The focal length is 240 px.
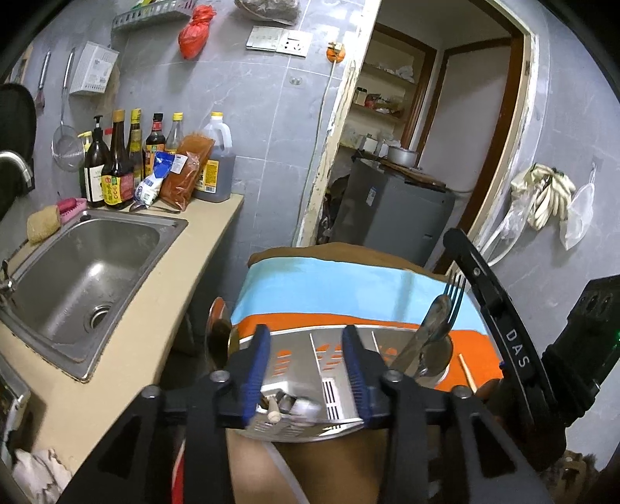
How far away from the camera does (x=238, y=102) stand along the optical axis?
1.757 ft

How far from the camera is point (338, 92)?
53.9cm

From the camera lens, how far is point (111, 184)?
425 millimetres

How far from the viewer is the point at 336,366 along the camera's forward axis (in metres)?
0.24

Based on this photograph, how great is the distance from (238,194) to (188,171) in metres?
0.20

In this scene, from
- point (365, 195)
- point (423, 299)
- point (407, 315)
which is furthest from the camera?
point (365, 195)

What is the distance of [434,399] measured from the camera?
68mm

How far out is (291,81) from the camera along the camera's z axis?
511mm

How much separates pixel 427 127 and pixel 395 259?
160.2 centimetres

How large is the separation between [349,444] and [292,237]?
67.8cm

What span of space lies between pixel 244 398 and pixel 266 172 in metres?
0.70

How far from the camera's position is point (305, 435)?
180 millimetres

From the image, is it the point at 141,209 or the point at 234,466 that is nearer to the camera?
the point at 234,466

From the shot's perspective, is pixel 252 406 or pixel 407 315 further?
pixel 407 315

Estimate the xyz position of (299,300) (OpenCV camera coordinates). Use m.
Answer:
(-0.011, 0.047, 0.374)

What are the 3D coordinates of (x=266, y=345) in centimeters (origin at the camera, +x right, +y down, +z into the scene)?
(-1.8, 3.4, 10.5)

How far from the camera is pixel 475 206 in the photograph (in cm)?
82.9

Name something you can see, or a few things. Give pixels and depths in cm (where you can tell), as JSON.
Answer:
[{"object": "beige countertop", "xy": [155, 322], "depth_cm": 27.7}, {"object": "stainless-steel sink", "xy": [70, 279]}, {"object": "perforated stainless-steel utensil holder", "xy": [329, 365], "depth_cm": 23.2}, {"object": "steel spoon", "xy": [433, 318], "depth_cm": 18.3}, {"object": "dark-tined fork", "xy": [454, 297]}, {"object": "pale wooden chopstick", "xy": [467, 374], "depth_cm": 31.5}]
